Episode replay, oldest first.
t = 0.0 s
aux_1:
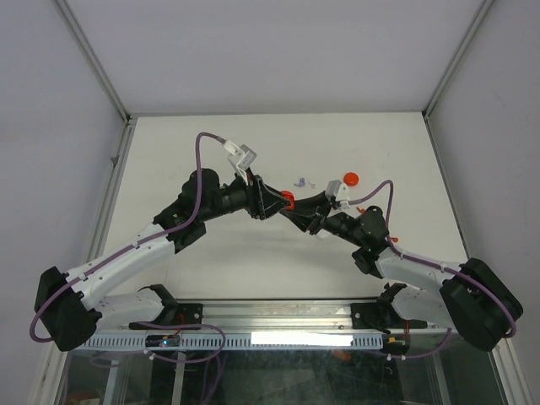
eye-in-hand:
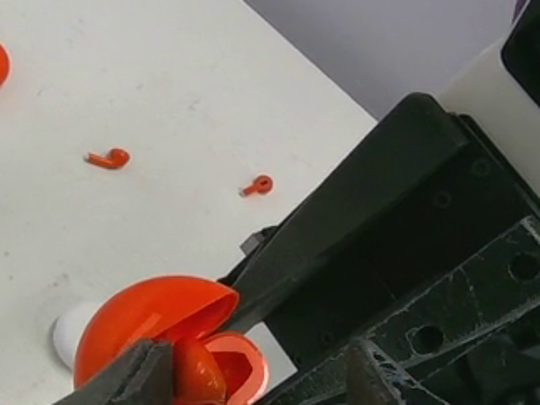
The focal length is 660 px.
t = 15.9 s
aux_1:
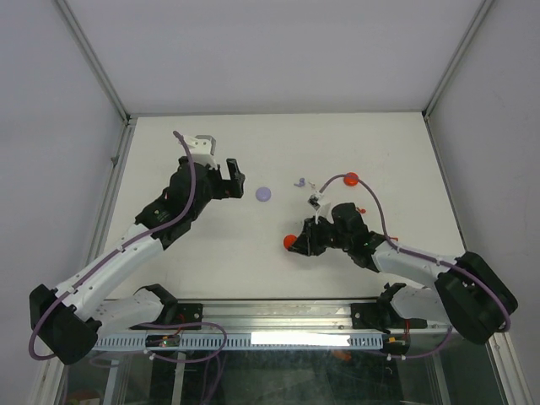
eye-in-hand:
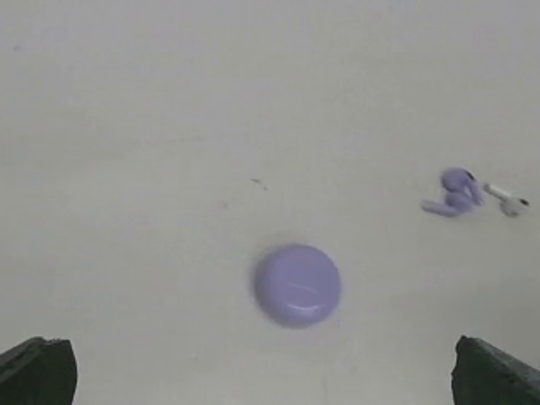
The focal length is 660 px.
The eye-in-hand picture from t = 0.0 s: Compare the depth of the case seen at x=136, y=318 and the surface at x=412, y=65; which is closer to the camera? The case seen at x=136, y=318 is nearer the lens.
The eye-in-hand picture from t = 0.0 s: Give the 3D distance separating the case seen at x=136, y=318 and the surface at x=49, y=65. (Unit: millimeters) Just about 418 mm.
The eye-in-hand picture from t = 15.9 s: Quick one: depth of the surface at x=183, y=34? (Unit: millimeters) The depth is 460 mm.
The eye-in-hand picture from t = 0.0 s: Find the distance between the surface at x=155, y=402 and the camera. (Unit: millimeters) About 119 mm.
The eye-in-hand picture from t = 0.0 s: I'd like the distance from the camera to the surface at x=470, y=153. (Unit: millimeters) About 197 mm from the camera.
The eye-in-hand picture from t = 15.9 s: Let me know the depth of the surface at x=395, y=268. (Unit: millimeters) The depth is 419 mm.
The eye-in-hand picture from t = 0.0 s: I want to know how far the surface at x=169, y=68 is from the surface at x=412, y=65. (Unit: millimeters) 271 mm or so.
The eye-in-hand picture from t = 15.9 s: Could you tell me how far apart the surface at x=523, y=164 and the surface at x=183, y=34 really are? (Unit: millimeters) Around 257 mm.
